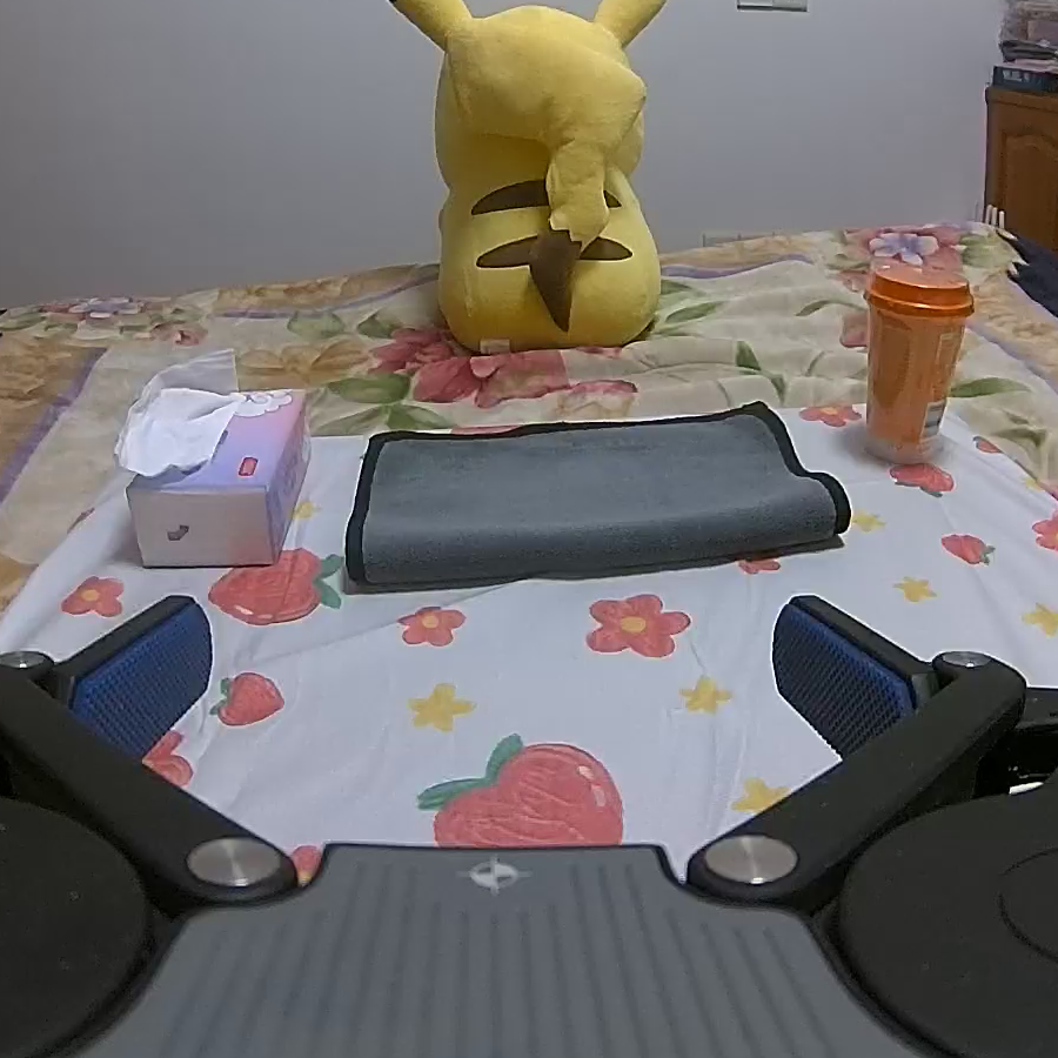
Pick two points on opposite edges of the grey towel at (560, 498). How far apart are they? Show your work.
Real size ~ 30.3 cm
Opposite edges: (352, 515), (833, 478)
Size in pixels = sqrt((833 - 352)**2 + (515 - 478)**2) = 482 px
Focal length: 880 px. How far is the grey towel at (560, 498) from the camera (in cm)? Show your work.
Distance = focal length * real size / size in pixels = 880 * 30.3 / 482 = 55.3 cm
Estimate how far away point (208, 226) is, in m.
1.838
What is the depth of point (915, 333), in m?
0.560
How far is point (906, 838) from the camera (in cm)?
5.6
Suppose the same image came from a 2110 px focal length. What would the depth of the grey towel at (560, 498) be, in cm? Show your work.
Distance = focal length * real size / size in pixels = 2110 * 30.3 / 482 = 132.6 cm
